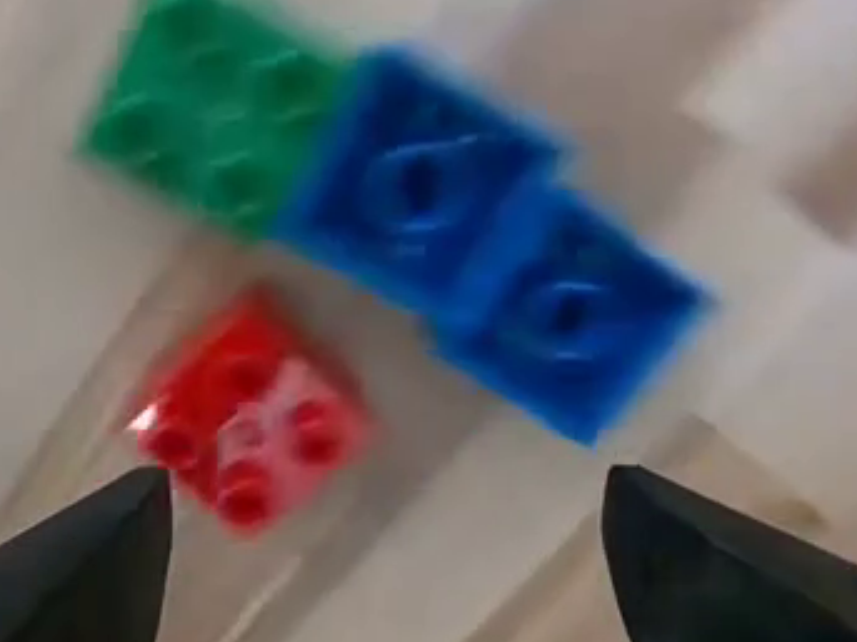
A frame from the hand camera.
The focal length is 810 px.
The green brick at [213, 96] — how wide is it in reality?
A: 5.4 cm
B: 3.0 cm
C: 1.7 cm
=> B
distance from camera to the red brick at [246, 420]?
A: 6.6 cm
B: 13.5 cm
=> B
